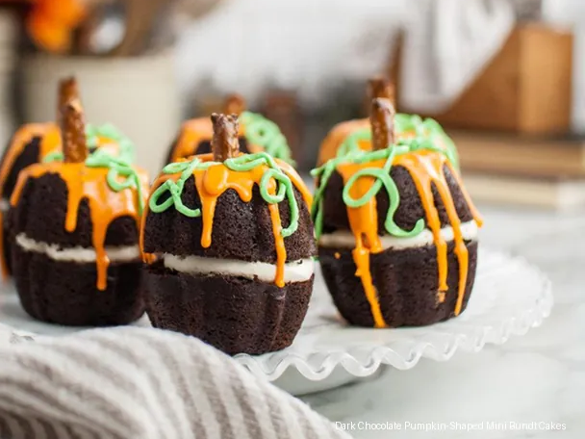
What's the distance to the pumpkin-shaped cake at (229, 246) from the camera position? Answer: I'd estimate 63.9 cm.
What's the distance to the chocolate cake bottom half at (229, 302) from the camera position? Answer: I'd estimate 64.7 cm.
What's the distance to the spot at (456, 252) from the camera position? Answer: I'd estimate 69.7 cm.
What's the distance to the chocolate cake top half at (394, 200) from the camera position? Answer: I'd estimate 68.4 cm.
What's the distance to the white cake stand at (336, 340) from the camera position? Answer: I'd estimate 67.4 cm.
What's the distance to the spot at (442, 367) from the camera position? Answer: I'd estimate 67.2 cm.
